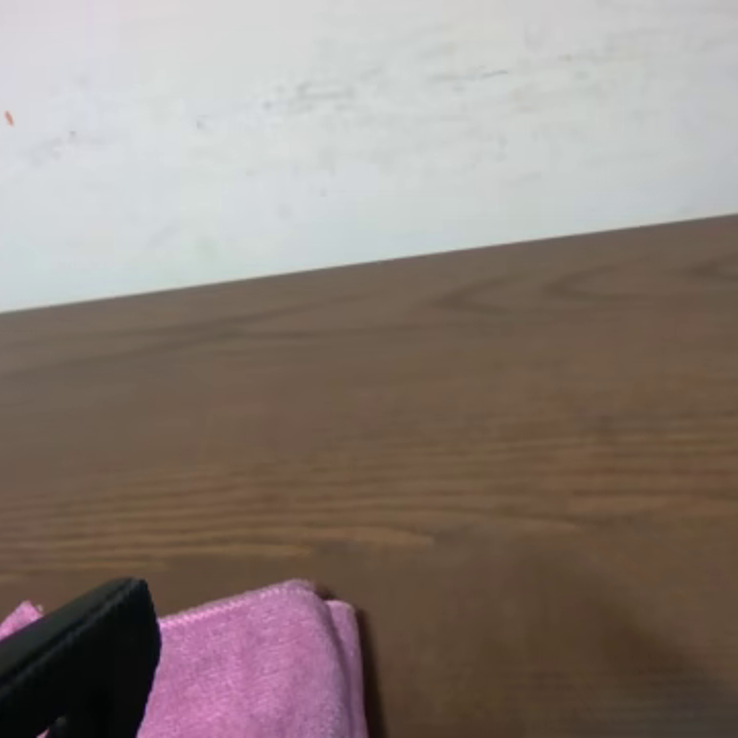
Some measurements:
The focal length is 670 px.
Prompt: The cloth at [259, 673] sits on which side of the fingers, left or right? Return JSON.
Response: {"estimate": "left"}

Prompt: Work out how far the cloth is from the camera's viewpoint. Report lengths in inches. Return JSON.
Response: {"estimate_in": 9.7}

